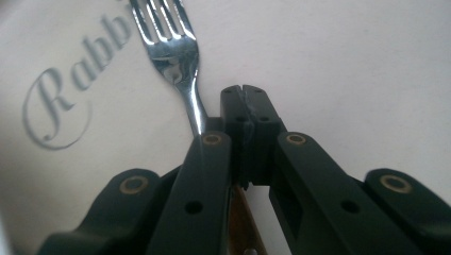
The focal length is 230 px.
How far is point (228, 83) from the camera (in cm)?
11.2
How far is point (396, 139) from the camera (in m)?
0.12
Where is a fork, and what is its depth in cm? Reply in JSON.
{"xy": [171, 45], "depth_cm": 11.1}
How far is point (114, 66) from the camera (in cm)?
10.8
